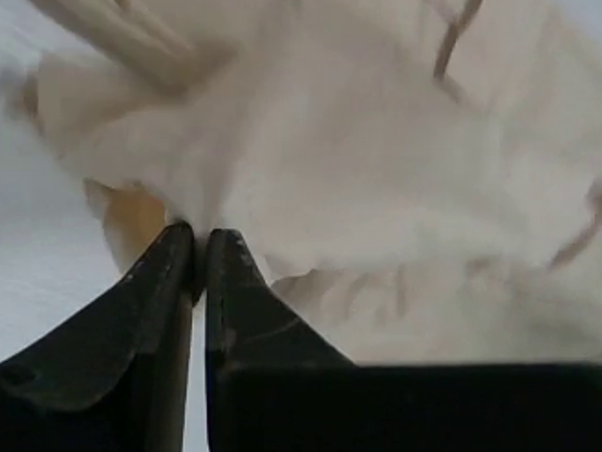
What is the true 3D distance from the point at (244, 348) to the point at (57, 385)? Just about 2.3 centimetres.
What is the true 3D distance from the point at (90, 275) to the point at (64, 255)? Just about 1.8 centimetres.
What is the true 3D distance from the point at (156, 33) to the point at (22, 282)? Just about 14.2 centimetres.
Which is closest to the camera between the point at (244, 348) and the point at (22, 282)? Pretty sure it's the point at (244, 348).
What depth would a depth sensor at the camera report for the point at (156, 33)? About 35.9 centimetres from the camera.
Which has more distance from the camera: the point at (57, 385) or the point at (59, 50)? The point at (59, 50) is further.
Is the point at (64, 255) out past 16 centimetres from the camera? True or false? true
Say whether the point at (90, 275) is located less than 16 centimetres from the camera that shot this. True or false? false
